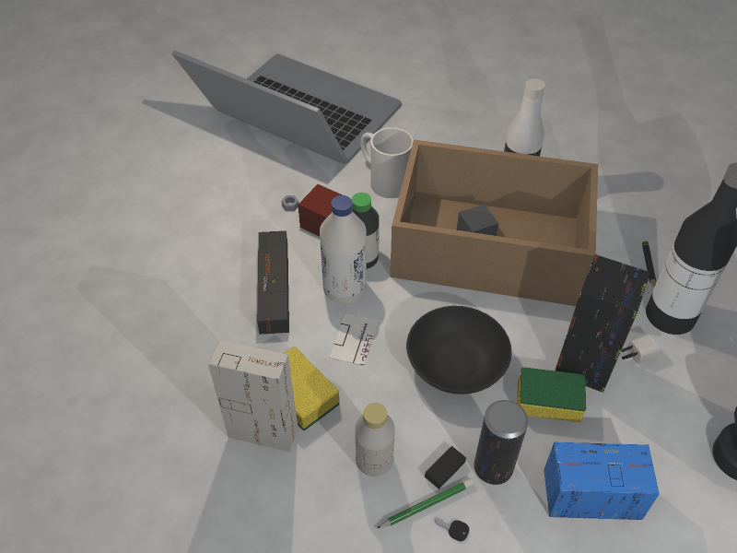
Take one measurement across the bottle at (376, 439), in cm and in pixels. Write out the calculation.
Actual size ≈ 4.7 cm
Endpoints: (356, 439), (393, 439)
Size in pixels = 393 − 356 = 37 px
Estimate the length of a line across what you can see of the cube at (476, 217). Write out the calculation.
Actual size ≈ 6.2 cm
Endpoints: (458, 215), (496, 221)
Size in pixels = √((496 − 458)² + (221 − 215)²) = 38 px
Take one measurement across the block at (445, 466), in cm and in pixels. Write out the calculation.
Actual size ≈ 5.6 cm
Endpoints: (431, 481), (459, 452)
Size in pixels = √((459 − 431)² + (481 − 452)²) = 40 px
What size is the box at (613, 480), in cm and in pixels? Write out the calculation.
Actual size ≈ 13.4 cm
Endpoints: (545, 479), (656, 482)
Size in pixels = √((656 − 545)² + (482 − 479)²) = 111 px
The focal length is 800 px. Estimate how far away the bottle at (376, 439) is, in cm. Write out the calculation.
Depth = focal length × actual size / size in pixels = 800 × 4.7 / 37 = 101.6 cm
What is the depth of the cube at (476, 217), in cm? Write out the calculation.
Depth = focal length × actual size / size in pixels = 800 × 6.2 / 38 = 130.5 cm
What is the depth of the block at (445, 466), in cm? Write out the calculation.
Depth = focal length × actual size / size in pixels = 800 × 5.6 / 40 = 112.0 cm
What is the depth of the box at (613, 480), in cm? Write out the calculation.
Depth = focal length × actual size / size in pixels = 800 × 13.4 / 111 = 96.6 cm
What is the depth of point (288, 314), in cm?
122.9
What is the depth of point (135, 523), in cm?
102.4
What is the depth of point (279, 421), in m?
1.028
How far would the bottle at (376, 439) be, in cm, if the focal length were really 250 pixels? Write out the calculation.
Depth = focal length × actual size / size in pixels = 250 × 4.7 / 37 = 31.8 cm
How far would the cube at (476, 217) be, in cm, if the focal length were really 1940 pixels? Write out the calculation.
Depth = focal length × actual size / size in pixels = 1940 × 6.2 / 38 = 316.5 cm
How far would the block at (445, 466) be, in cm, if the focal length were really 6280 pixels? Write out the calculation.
Depth = focal length × actual size / size in pixels = 6280 × 5.6 / 40 = 879.2 cm
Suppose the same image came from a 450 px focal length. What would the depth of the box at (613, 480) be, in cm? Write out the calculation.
Depth = focal length × actual size / size in pixels = 450 × 13.4 / 111 = 54.3 cm
